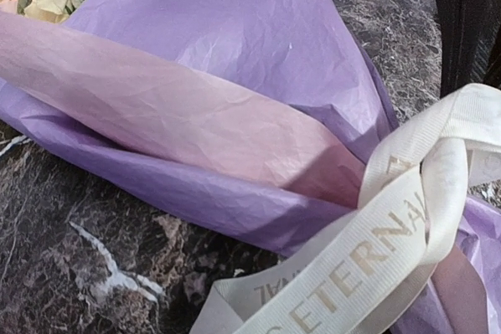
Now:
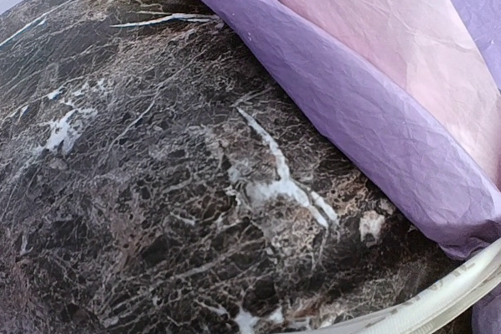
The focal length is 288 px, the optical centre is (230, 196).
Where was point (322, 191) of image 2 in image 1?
[145, 271]
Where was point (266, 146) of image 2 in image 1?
[96, 249]
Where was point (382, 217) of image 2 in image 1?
[204, 274]
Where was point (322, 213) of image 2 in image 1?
[149, 290]
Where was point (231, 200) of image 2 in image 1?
[83, 303]
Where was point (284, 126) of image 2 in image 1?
[105, 225]
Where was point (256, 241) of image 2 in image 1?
[109, 329]
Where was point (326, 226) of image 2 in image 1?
[155, 300]
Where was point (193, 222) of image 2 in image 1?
[65, 328]
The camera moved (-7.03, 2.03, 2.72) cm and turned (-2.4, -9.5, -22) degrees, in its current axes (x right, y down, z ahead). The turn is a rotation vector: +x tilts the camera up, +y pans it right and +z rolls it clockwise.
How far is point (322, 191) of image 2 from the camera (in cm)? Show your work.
In image 1: (145, 271)
Lens distortion: small
With the camera's turn undone = (145, 271) rotated by (2.4, 9.5, 22) degrees = (176, 229)
Disparity in x = 176 - 322 = -146 px
Pixels from centre = 176 - 230 = -54 px
Depth = (focal length * move right - pixels from centre * move ahead) / disparity = (288 * (-7.03) - (-54) * 2.72) / (-146) = (-2024.64 - (-146.88)) / (-146) = -1877.76 / (-146) = 12.9 cm
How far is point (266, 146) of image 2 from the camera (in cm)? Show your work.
In image 1: (96, 249)
Lens distortion: too large to triangulate
Depth ≈ 12.9 cm
